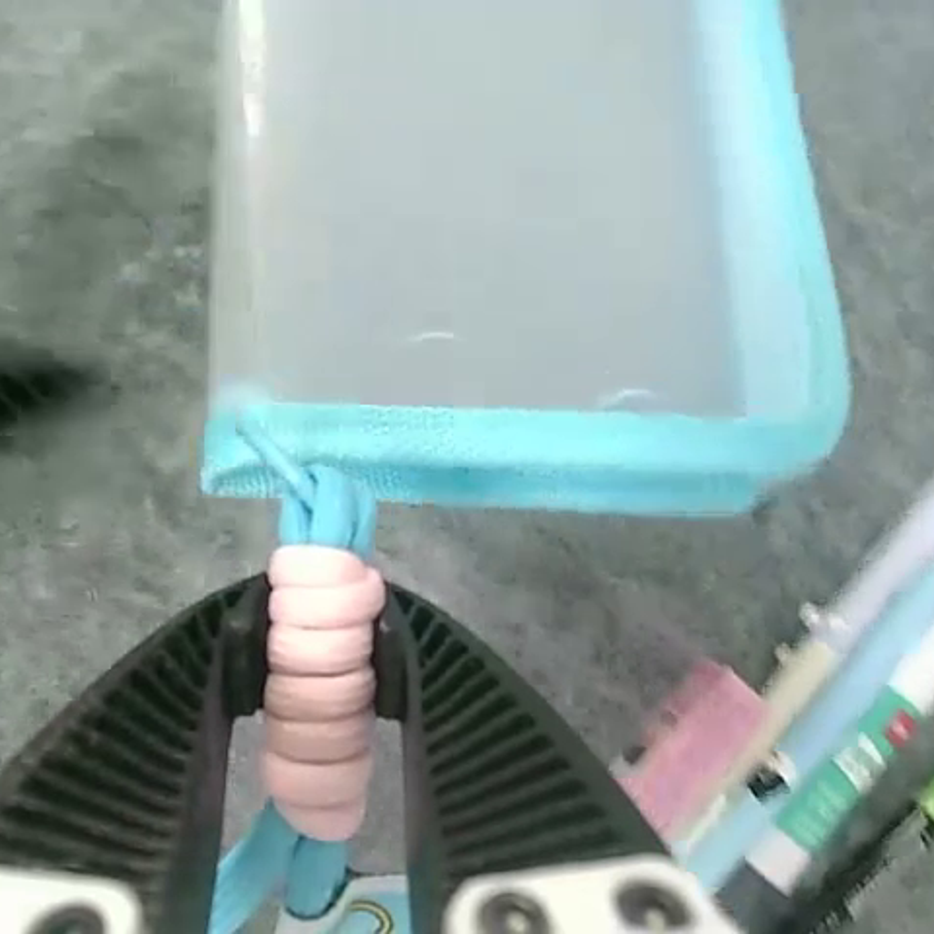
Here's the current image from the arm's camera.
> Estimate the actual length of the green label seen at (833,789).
4.7 cm
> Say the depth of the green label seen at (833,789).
23.1 cm
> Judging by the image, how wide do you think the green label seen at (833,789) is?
1.3 cm
